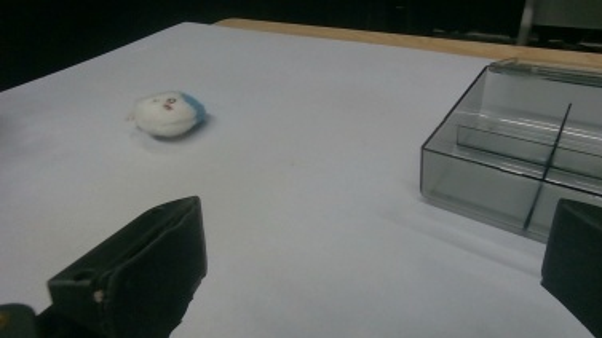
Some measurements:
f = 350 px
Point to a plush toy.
(166, 112)

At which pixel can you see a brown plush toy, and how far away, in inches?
The camera can't see the brown plush toy from here.

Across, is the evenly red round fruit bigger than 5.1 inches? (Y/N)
This photo doesn't show any evenly red round fruit.

